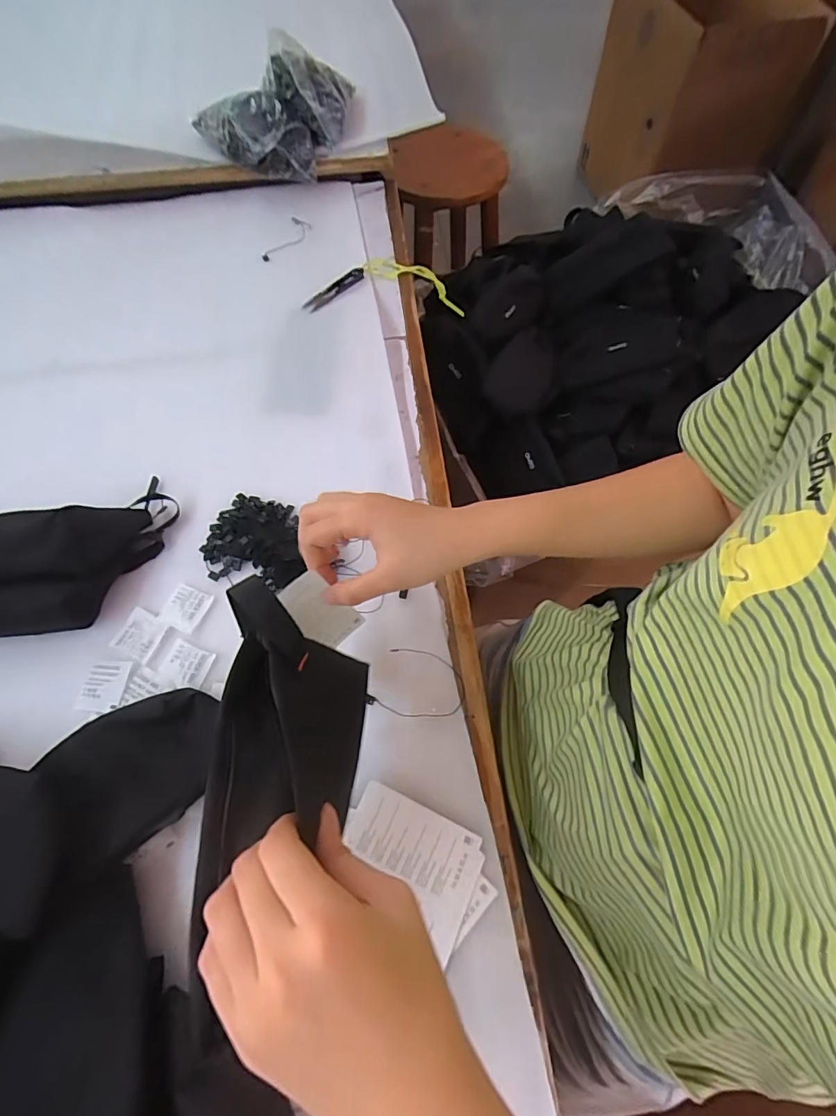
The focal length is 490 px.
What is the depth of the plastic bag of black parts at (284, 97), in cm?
66.6
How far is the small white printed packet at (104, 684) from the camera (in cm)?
40.8
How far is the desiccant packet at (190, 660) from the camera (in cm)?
41.7
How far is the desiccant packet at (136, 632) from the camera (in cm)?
42.9
